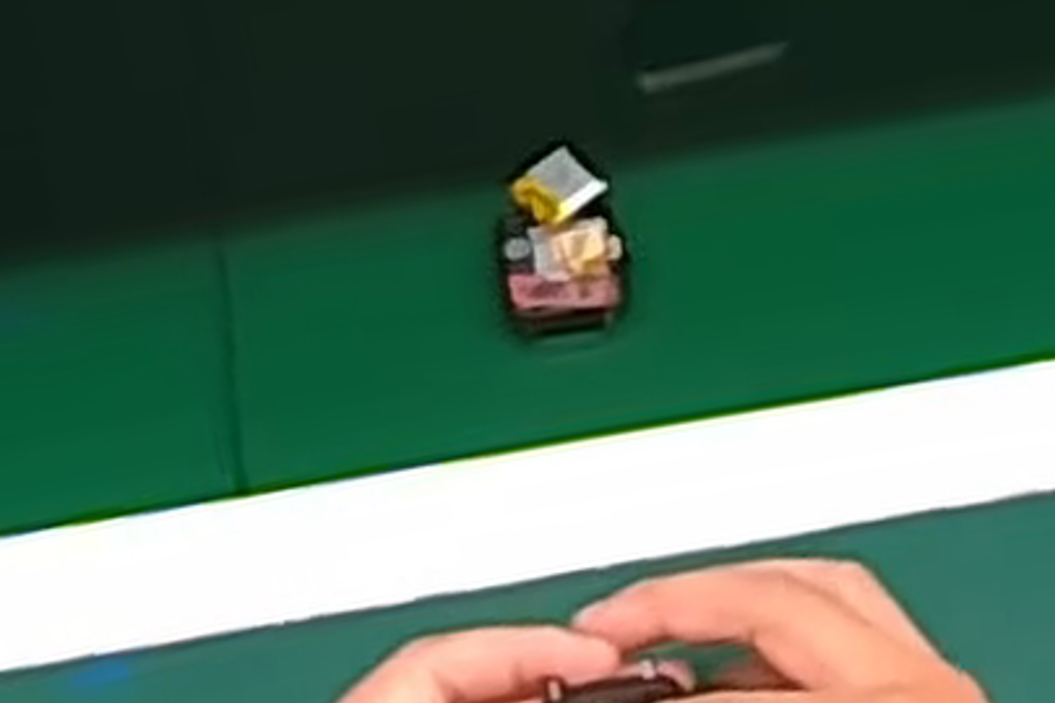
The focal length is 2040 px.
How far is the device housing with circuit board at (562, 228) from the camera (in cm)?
60.5
